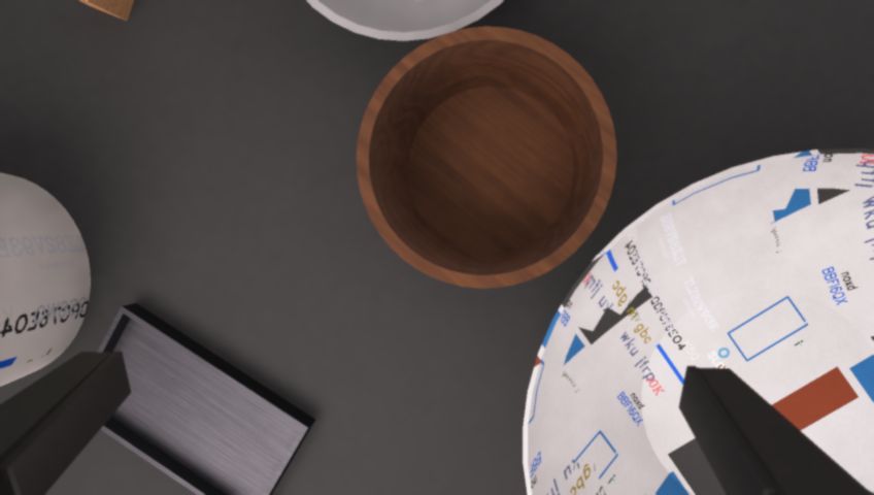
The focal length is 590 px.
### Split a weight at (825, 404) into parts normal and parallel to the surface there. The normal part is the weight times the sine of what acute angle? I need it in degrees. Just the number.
90

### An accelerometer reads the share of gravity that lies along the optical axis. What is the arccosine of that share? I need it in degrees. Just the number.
8

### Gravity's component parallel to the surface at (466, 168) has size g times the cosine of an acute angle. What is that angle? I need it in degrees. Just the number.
90

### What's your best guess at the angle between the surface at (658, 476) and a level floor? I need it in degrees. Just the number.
42

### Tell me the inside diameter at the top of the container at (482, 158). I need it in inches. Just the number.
3.0

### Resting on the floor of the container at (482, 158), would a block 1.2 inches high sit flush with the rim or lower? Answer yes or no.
yes

